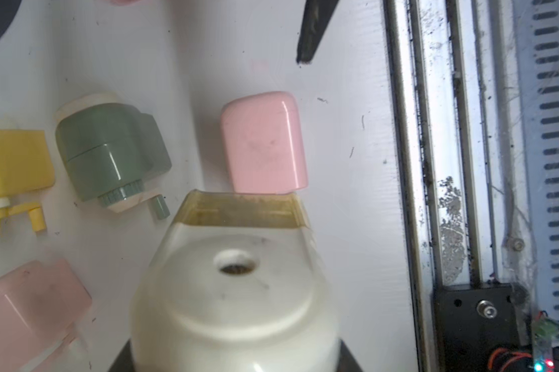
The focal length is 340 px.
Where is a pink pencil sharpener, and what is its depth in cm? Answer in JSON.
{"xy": [258, 120], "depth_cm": 21.9}
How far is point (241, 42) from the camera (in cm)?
29.2
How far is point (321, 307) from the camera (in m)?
0.071
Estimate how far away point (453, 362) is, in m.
0.279
